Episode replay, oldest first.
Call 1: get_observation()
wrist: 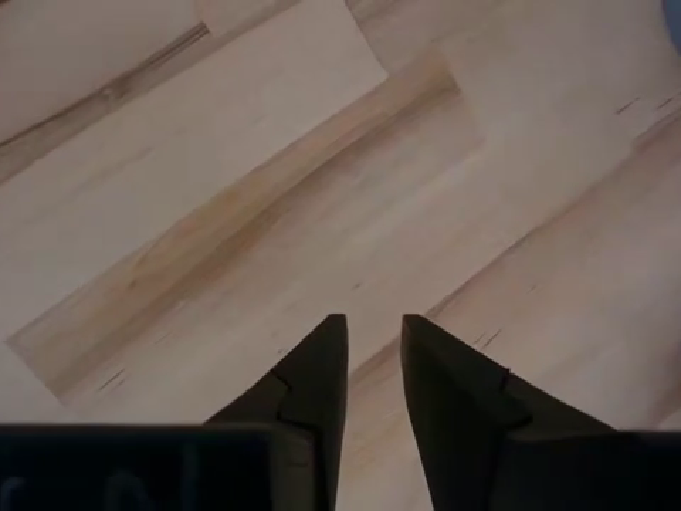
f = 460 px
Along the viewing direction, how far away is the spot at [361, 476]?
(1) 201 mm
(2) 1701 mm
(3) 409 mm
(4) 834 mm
1
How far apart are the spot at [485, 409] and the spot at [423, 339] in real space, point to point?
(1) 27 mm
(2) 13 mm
1
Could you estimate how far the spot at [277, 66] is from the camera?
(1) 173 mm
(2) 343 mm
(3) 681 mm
1
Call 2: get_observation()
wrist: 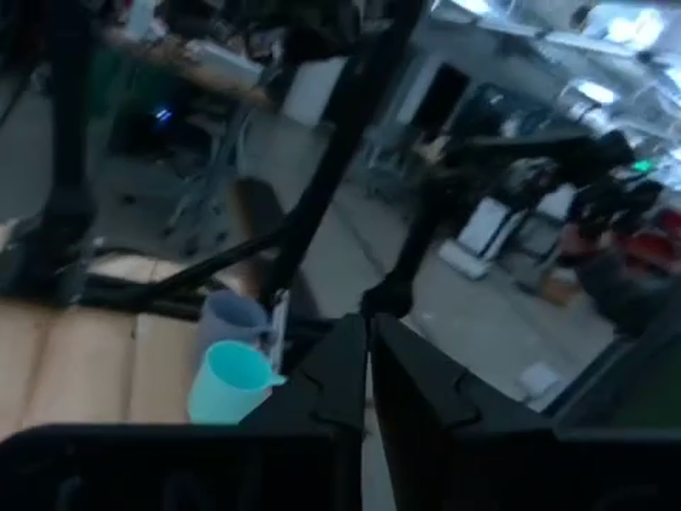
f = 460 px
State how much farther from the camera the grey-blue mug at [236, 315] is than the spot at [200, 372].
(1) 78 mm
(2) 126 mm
2
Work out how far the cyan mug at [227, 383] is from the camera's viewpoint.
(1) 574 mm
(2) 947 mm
1
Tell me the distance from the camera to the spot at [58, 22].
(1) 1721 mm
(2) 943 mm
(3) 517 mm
3
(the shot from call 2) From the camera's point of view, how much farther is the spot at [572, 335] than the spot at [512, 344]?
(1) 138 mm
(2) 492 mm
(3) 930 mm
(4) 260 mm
3
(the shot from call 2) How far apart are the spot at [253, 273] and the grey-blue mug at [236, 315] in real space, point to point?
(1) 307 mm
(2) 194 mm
2
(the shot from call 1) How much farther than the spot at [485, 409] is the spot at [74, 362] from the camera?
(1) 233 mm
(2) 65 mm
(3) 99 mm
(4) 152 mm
3
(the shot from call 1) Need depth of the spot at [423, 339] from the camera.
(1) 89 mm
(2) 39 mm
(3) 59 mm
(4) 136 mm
1
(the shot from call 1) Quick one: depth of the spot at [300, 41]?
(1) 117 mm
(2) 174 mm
2
